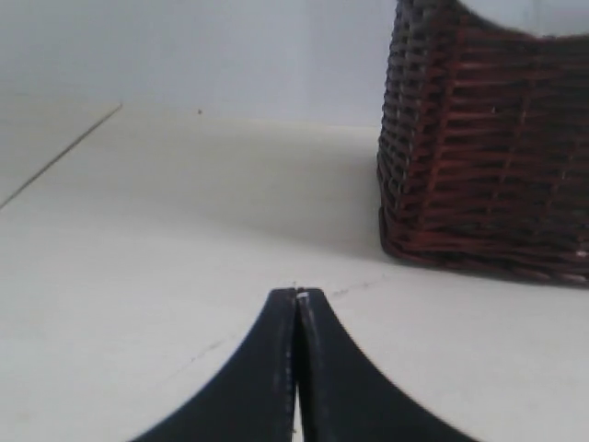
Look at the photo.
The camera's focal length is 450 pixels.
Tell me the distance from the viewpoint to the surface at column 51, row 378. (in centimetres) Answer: It's 30.7 cm away.
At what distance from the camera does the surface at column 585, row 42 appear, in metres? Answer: I'd say 0.304 m.
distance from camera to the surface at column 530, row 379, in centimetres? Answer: That's 32.0 cm.
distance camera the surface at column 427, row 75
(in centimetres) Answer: The depth is 32.6 cm.
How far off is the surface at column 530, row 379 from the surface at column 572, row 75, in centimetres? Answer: My estimate is 21.2 cm.
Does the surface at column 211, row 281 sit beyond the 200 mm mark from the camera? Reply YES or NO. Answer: YES
